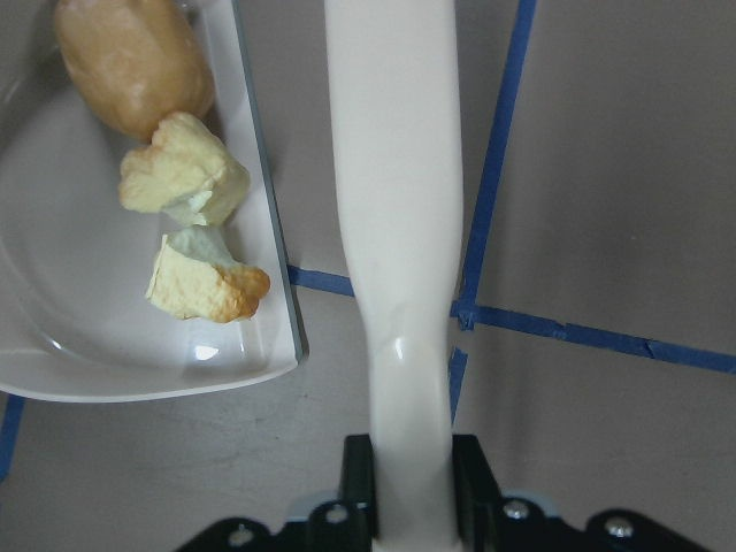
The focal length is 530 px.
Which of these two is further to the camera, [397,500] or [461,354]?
[461,354]

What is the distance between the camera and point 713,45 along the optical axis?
0.904 ft

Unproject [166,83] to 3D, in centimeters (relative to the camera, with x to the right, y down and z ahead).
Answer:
(-9.1, -8.6, 23.8)

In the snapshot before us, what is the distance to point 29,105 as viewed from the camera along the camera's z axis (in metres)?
0.282

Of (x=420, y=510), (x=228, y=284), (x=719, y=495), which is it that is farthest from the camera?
(x=719, y=495)

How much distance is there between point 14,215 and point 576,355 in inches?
11.89

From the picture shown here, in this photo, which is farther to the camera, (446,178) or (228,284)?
(228,284)

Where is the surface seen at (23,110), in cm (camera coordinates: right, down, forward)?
(-18.4, -8.8, 28.2)

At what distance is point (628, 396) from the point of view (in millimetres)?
272

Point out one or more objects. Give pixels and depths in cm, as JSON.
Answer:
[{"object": "brush", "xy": [393, 207], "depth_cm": 16.0}]

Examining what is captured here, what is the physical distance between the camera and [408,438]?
147 millimetres

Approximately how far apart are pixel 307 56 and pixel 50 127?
141 mm

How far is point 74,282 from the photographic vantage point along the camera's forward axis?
0.917ft

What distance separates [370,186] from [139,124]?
141 mm

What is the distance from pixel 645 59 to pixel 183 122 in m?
0.234

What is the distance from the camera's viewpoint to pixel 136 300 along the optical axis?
0.913 ft

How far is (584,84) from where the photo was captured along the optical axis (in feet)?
0.908

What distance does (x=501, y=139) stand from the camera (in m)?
0.277
